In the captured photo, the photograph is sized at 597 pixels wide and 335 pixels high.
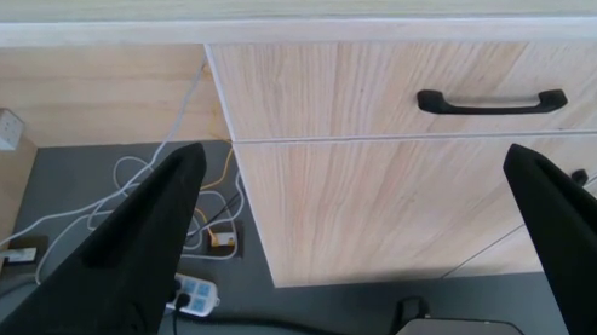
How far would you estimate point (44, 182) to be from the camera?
1.167 meters

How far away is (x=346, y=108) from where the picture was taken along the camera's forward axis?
1.122 ft

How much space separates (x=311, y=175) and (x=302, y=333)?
69.7cm

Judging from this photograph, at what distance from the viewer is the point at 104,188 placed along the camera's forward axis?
1.158 m

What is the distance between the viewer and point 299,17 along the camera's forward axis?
25.7cm

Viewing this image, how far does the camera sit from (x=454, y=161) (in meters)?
0.442

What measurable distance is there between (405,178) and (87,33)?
13.72 inches

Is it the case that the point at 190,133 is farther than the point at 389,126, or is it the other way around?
the point at 190,133

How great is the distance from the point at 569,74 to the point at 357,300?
0.855m

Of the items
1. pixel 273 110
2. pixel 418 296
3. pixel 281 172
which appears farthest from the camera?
pixel 418 296

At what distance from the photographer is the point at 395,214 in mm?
586

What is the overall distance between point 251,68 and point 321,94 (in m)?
0.062

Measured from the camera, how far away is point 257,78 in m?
0.303

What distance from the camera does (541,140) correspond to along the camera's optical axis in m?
0.411

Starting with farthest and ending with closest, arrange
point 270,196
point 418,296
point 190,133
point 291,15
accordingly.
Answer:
point 190,133
point 418,296
point 270,196
point 291,15

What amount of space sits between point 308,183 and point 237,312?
68.4 cm

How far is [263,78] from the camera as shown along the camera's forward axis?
30.3 cm

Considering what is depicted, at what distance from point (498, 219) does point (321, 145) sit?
40.2 centimetres

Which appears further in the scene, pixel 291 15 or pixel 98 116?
pixel 98 116

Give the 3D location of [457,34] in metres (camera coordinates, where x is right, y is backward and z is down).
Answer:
(0.108, -0.270, -0.091)

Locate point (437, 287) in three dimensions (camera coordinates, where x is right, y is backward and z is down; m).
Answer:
(0.376, -1.067, 0.323)

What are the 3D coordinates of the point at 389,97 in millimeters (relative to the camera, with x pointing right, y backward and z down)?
(75, -330, -58)

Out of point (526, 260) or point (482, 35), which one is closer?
point (482, 35)
